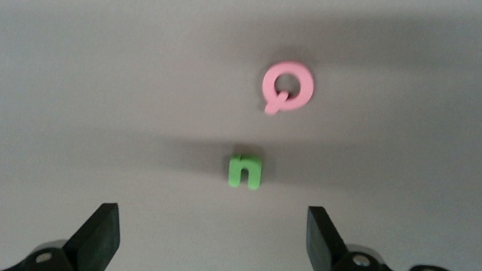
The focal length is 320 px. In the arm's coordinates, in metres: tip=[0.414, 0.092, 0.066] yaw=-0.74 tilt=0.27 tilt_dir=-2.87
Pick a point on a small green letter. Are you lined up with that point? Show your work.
Small green letter: pixel (250, 163)
Where the gripper would land: (234, 153)
Gap right in the image ≈ 0.012 m
Gap up in the image ≈ -0.004 m
Image right, in the arm's axes = (cos(yaw), sin(yaw)) = (cos(-0.74), sin(-0.74)) = (0.738, -0.674)
Image up, in the arm's axes = (-sin(yaw), cos(yaw)) = (0.674, 0.738)
Move = gap right · image right + gap up · image up = 0.012 · (0.738, -0.674) + (-0.004) · (0.674, 0.738) = (0.006, -0.011) m
Goal = tip + move = (0.414, 0.092) + (0.006, -0.011) = (0.420, 0.081) m
Distance to move = √(0.006² + (-0.011)²) = 0.013 m
Lined up (within 0.02 m)? 0.013 < 0.02, so yes
